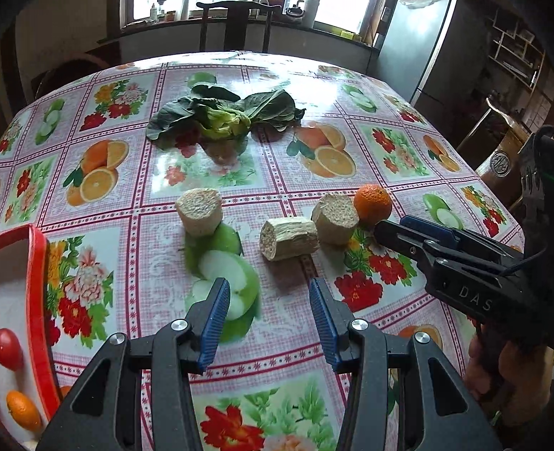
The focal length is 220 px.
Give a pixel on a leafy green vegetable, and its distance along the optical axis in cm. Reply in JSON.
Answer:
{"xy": [223, 113], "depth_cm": 18.2}

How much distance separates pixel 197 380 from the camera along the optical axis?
97mm

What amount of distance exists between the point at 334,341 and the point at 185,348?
0.054 metres

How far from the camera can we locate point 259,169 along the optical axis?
0.646 ft

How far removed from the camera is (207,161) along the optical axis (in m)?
0.191

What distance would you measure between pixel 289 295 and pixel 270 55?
39.4 cm

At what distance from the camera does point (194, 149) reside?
19.6cm

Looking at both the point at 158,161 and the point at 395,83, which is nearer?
the point at 158,161

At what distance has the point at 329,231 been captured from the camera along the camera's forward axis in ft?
0.502

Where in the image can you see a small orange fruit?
[22,409]

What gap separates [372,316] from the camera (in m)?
0.139

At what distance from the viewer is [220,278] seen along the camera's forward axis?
0.114 metres

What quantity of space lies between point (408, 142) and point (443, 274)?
0.908ft

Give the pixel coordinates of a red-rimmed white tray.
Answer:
[36,277]

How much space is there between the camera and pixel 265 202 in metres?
0.178

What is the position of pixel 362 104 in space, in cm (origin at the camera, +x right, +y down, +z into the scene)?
(14.0, -19.6, 29.8)

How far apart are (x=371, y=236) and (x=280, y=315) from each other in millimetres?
107

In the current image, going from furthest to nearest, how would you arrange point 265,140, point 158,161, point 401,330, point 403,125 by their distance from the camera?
point 403,125, point 265,140, point 158,161, point 401,330

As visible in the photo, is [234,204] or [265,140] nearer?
[234,204]

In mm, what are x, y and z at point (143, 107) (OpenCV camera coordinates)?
(-166, -149, 207)

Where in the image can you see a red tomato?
(8,349)
